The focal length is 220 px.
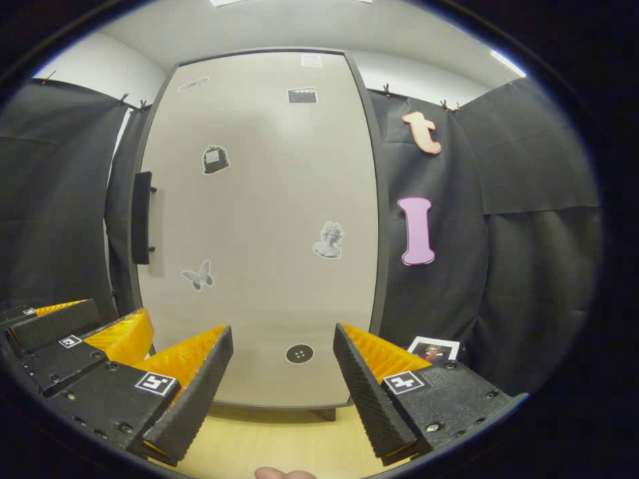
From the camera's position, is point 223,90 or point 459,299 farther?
point 459,299

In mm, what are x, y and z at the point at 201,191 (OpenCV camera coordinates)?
(-153, -74, 249)

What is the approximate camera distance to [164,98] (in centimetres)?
23.1

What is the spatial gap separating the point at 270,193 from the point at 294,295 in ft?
0.493

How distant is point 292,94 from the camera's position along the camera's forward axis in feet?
0.854

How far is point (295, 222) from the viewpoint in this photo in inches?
10.53

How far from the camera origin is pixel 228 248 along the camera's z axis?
10.10 inches

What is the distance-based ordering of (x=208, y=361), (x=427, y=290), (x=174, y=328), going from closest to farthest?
(x=208, y=361) → (x=174, y=328) → (x=427, y=290)

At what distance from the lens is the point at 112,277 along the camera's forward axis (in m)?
0.568

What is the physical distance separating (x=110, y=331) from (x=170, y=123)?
34.0 cm

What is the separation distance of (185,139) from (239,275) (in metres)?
0.239

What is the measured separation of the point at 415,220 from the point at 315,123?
0.627 metres

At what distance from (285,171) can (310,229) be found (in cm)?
8.9

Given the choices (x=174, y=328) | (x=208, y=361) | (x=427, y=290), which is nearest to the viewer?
(x=208, y=361)

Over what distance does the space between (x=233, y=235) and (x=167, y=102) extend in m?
0.310

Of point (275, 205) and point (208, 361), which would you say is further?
point (275, 205)

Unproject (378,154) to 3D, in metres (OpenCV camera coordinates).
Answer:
(0.085, -0.131, 0.270)

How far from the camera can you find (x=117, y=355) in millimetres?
57

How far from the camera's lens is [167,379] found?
0.051 m

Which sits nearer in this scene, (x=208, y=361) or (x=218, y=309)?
(x=208, y=361)

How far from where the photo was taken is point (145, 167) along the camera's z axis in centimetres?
23.0

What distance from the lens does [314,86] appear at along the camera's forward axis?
263mm

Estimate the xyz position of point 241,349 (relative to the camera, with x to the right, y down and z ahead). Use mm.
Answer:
(-107, 183, 262)
